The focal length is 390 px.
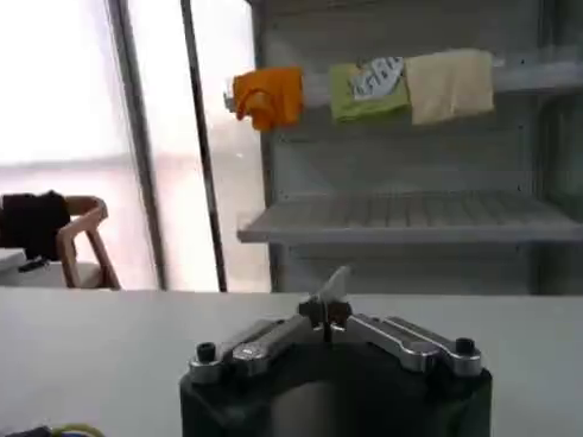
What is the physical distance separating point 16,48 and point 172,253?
3.949 feet

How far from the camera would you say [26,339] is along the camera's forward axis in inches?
19.65

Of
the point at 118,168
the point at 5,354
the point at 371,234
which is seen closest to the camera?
the point at 5,354

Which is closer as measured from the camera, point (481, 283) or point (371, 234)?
point (371, 234)

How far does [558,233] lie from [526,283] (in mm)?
424

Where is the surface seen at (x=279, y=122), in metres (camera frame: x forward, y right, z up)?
(1.016, -0.029, 0.244)

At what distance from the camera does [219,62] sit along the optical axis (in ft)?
5.269

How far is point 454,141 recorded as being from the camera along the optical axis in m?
1.260

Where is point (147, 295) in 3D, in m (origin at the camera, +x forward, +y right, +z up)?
(0.592, -0.212, -0.114)

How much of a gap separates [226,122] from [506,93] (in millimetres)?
1088

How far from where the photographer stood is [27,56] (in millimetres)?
1909

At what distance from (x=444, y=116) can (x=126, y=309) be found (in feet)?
2.552

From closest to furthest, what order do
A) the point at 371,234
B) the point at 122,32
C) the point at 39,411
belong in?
1. the point at 39,411
2. the point at 371,234
3. the point at 122,32

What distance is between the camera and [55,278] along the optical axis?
1.545 metres

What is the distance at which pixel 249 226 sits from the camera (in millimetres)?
1168

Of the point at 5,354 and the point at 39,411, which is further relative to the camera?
the point at 5,354

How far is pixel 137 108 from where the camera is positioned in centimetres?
180.2

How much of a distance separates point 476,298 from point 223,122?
1.377 meters

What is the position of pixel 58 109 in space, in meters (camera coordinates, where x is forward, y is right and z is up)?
(1.936, -1.109, 0.517)

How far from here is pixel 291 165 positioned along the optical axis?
142.3 centimetres

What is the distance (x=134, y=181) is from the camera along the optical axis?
75.33 inches

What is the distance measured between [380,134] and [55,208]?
4.678 ft

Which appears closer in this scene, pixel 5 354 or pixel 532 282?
pixel 5 354
